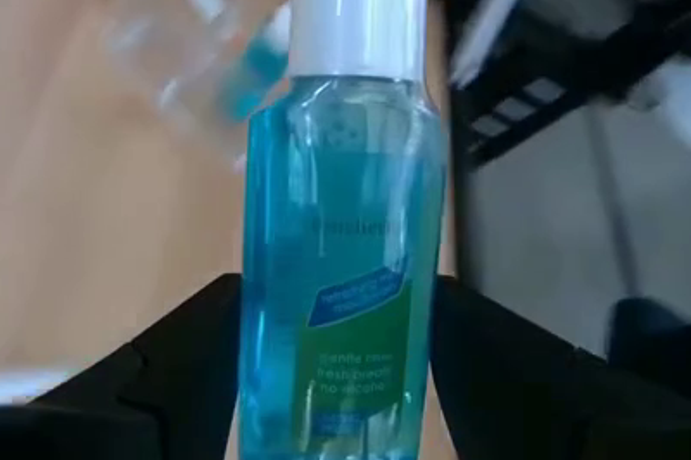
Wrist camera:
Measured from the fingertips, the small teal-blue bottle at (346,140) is 3 cm away.
